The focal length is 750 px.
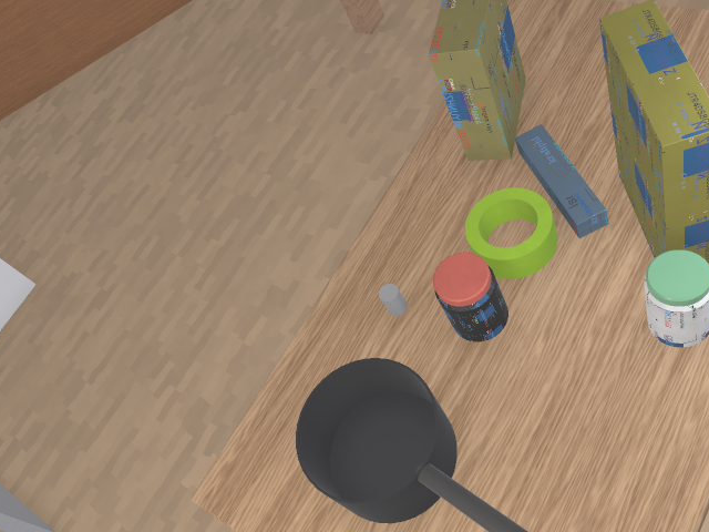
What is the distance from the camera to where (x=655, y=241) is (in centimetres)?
87.7

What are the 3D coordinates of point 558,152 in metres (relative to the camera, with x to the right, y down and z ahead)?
(0.277, -0.154, 1.017)

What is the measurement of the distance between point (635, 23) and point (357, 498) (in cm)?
61.0

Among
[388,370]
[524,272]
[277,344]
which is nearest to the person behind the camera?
[388,370]

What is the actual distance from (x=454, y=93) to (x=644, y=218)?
28.9 centimetres

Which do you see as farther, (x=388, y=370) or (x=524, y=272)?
(x=524, y=272)

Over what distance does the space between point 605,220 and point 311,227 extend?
4.600 ft

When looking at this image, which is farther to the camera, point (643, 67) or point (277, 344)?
point (277, 344)

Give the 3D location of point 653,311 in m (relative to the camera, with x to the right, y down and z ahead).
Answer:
(0.324, 0.050, 0.817)

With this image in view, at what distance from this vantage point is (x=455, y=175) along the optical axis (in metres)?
1.104

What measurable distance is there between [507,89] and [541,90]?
10.4cm

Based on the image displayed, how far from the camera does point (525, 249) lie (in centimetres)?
93.9

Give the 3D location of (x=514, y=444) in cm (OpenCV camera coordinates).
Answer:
(18.5, 20.6, 86.5)

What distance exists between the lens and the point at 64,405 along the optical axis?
2271 mm

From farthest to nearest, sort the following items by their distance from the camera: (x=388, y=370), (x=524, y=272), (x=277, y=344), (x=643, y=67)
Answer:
(x=277, y=344)
(x=524, y=272)
(x=388, y=370)
(x=643, y=67)

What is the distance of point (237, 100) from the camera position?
9.015 ft

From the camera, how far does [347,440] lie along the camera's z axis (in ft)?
3.078

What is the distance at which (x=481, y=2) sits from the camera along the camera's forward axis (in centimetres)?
95.7

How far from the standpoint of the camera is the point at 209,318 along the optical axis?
2.243 m

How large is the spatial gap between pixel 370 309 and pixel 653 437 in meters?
0.392

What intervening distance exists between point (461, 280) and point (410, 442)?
20.7 cm

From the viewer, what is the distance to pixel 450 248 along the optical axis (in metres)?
1.039
